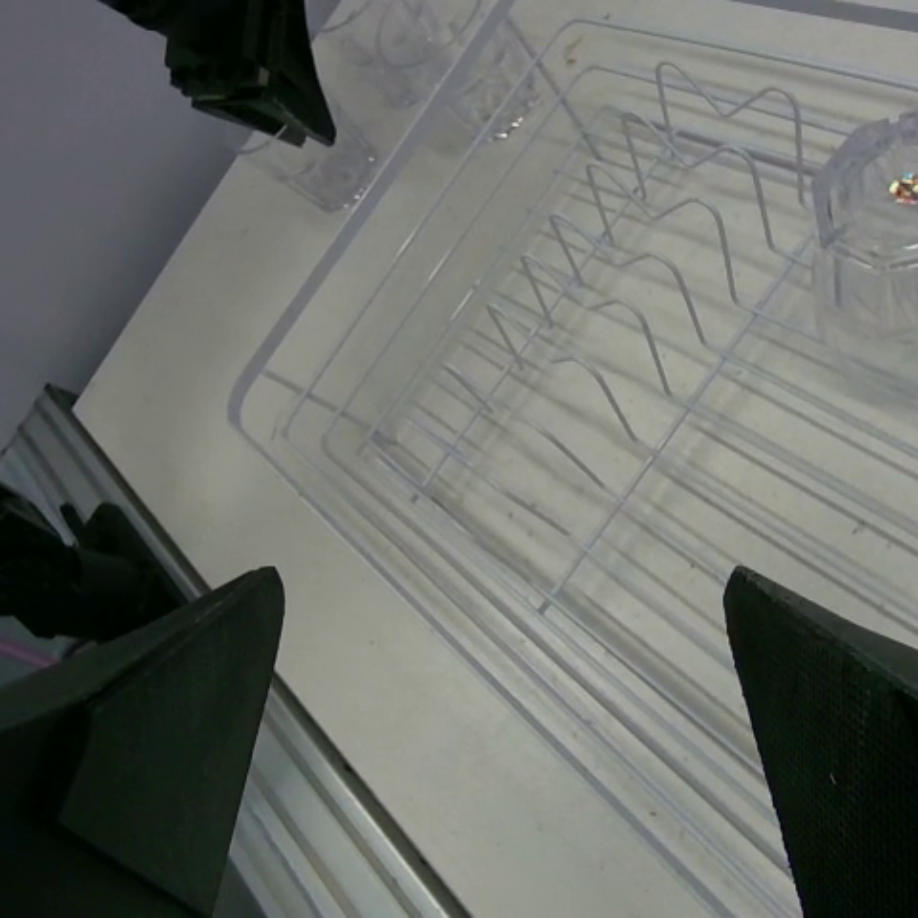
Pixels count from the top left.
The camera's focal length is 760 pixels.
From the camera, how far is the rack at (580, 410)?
17.1 inches
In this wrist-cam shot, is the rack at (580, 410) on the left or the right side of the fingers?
right
